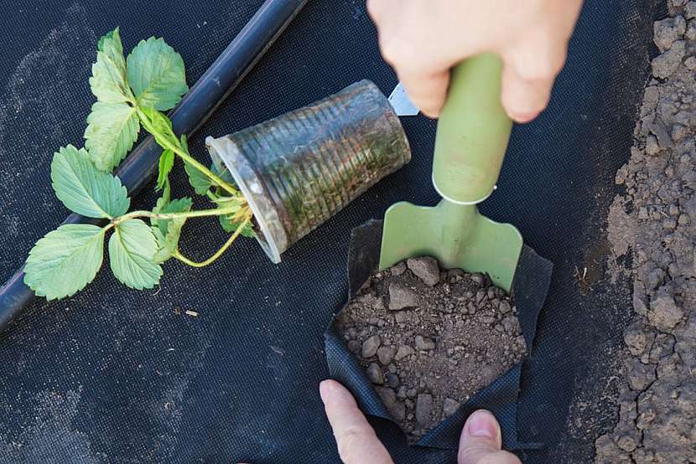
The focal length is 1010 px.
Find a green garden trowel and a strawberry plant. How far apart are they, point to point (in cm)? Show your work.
Green garden trowel: pixel (461, 184), depth ≈ 47.9 cm
Strawberry plant: pixel (105, 191), depth ≈ 56.0 cm
Gap in the image plane ≈ 18.8 cm
Depth gap = 56.0 - 47.9 = 8.1 cm
Distance = √(gap in the image plane² + depth gap²) = √(18.8² + 8.1²) = 20.5 cm
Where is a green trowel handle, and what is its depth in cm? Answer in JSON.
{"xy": [471, 132], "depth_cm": 44.3}
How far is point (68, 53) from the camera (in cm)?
63.1
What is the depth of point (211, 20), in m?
0.634
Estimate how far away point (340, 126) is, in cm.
56.5
